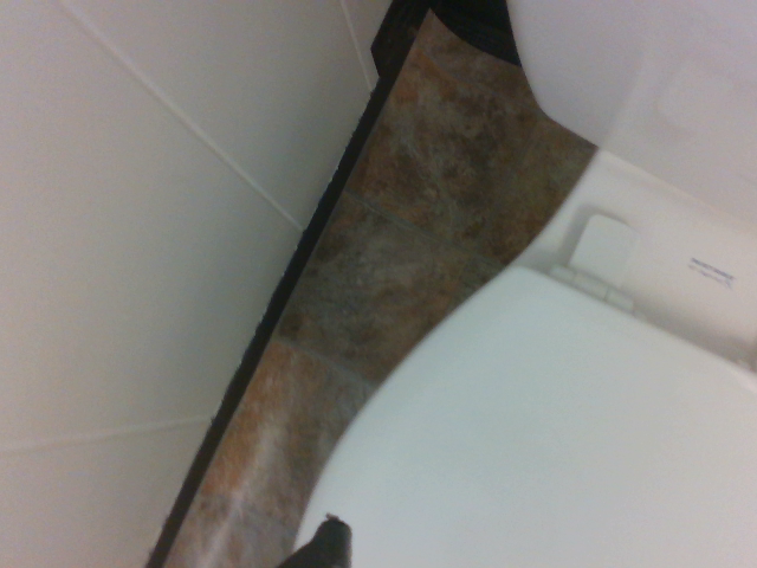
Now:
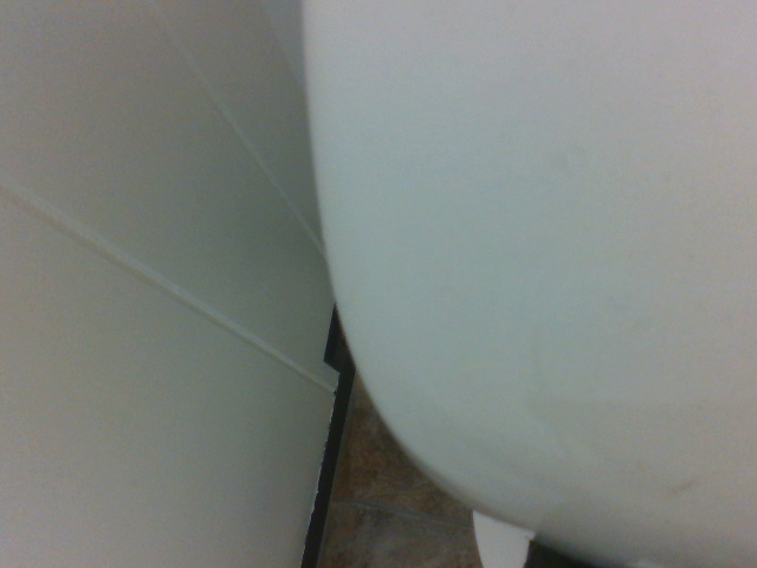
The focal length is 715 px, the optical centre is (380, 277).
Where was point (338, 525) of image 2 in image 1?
[345, 217]
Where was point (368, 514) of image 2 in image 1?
[371, 215]
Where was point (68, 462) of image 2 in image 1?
out of view
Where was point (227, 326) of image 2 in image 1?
out of view
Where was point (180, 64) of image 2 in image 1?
out of view
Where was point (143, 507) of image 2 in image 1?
[229, 56]
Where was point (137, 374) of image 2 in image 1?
out of view
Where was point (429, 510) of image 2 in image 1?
[421, 224]
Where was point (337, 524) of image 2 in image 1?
[345, 216]
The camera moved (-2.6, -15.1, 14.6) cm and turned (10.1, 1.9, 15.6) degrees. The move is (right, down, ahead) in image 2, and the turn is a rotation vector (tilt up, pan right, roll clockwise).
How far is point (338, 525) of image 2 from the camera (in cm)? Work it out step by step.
Same point in image 1: (345, 217)
Lens distortion: small
Without the rotation = (345, 217) rotated by (-10.1, -1.9, -15.6) degrees = (324, 357)
Parallax in y = 357 - 525 = -168 px
Pixels from centre = 357 - 277 = 80 px
Depth = (focal length × move down - pixels from centre × move ahead) / parallax = (715 × (-15.1) - 80 × 14.6) / (-168) = (-10796.5 - 1168) / (-168) = -11964.5 / (-168) = 71.2 cm
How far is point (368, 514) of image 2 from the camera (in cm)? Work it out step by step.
Same point in image 1: (371, 215)
Lens distortion: small
Without the rotation = (371, 215) rotated by (-10.1, -1.9, -15.6) degrees = (348, 348)
Parallax in y = 348 - 514 = -166 px
Pixels from centre = 348 - 277 = 71 px
Depth = (focal length × move down - pixels from centre × move ahead) / parallax = (715 × (-15.1) - 71 × 14.6) / (-166) = (-10796.5 - 1036.6) / (-166) = -11833.1 / (-166) = 71.3 cm
